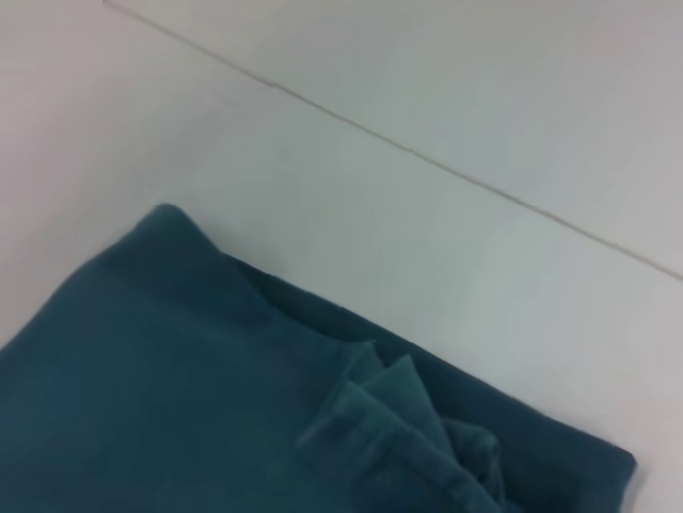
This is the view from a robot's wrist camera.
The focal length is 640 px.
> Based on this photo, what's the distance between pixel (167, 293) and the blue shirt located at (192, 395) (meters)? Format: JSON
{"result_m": 0.059}
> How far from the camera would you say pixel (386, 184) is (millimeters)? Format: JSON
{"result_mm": 377}
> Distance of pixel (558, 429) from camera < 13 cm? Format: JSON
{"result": false}
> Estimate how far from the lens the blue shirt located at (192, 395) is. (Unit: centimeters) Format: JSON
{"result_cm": 29.7}
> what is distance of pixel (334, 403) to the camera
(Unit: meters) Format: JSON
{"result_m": 0.290}
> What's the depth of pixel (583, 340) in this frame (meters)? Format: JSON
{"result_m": 0.320}
